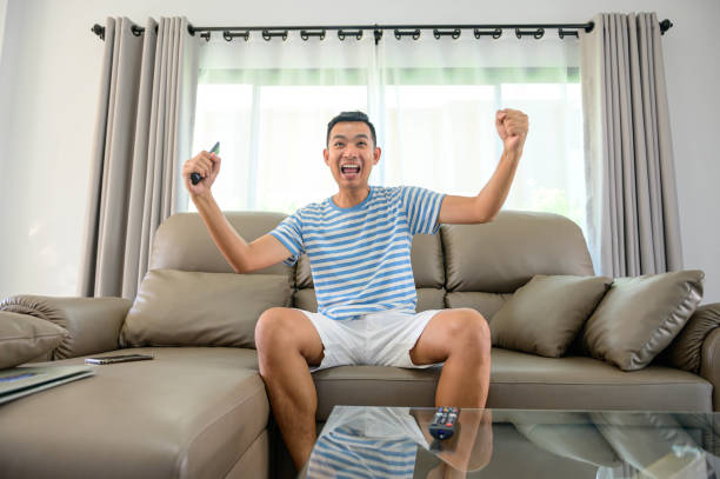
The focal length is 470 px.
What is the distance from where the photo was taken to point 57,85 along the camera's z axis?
9.36 feet

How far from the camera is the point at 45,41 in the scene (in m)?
2.88

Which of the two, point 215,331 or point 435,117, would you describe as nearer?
point 215,331

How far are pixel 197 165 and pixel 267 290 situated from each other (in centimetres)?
65

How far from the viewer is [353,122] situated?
1.60 m

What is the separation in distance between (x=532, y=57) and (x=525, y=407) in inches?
85.0

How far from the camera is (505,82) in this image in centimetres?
271

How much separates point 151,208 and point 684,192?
2940 millimetres

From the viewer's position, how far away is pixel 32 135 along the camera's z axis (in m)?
2.83

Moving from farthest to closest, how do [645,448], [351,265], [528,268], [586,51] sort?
1. [586,51]
2. [528,268]
3. [351,265]
4. [645,448]

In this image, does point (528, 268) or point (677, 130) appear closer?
point (528, 268)

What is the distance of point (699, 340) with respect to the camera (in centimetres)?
130

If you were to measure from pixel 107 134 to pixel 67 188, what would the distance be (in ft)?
1.47

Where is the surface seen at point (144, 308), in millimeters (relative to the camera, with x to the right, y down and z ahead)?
(-785, 252, 1725)

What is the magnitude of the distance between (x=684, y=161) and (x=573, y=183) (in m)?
0.65

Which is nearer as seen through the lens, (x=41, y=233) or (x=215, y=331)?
(x=215, y=331)

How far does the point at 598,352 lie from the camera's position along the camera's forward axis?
4.69 ft

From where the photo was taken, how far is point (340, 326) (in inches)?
54.4

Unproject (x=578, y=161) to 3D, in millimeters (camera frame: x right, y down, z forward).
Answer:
(1214, -432, 2639)

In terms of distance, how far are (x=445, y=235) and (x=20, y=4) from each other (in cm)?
295

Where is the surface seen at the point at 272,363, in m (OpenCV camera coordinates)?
(-0.22, 0.31, 1.21)

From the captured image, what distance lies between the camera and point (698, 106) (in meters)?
2.68

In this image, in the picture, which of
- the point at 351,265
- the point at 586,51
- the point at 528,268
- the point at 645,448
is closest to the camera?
the point at 645,448
